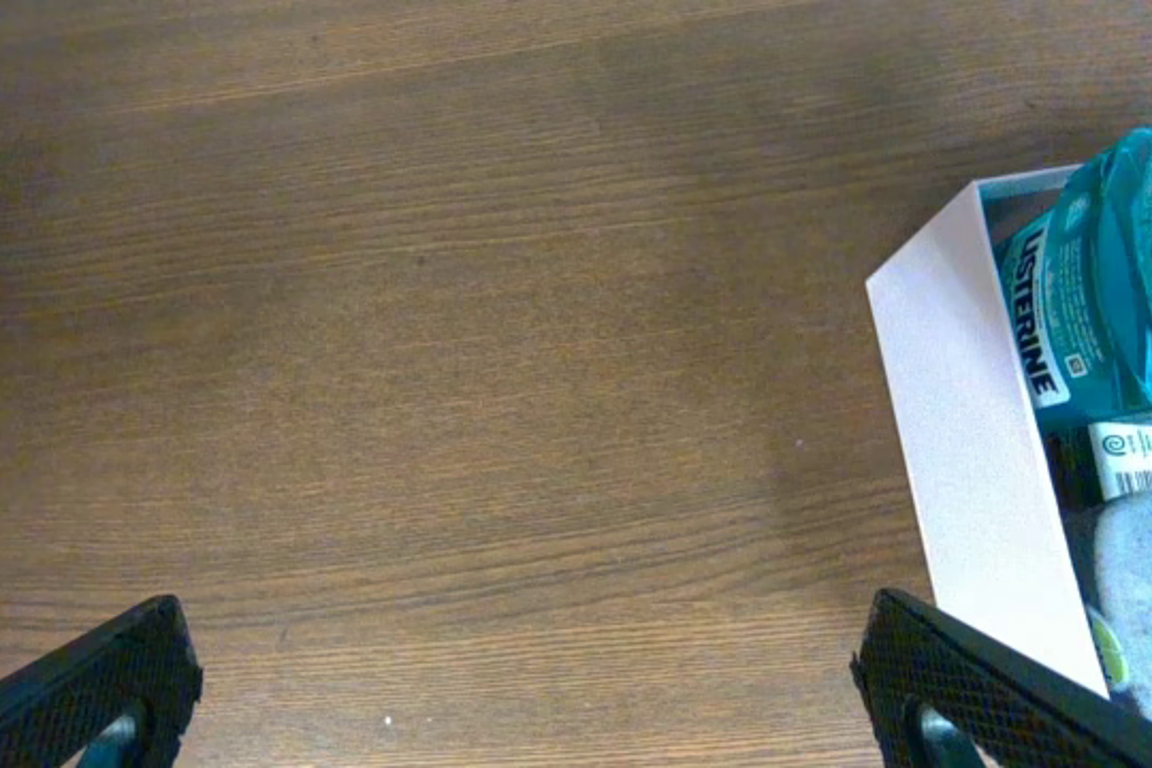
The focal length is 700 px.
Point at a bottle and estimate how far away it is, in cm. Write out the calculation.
Location: (1108, 265)
Endpoints: (1105, 154), (1105, 419)
Size in pixels = 419 - 154 = 265 px
Real size: about 7.3 cm
Distance = focal length * real size / size in pixels = 700 * 7.3 / 265 = 19.3 cm
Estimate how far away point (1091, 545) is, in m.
0.194
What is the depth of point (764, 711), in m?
0.280
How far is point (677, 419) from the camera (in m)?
0.308
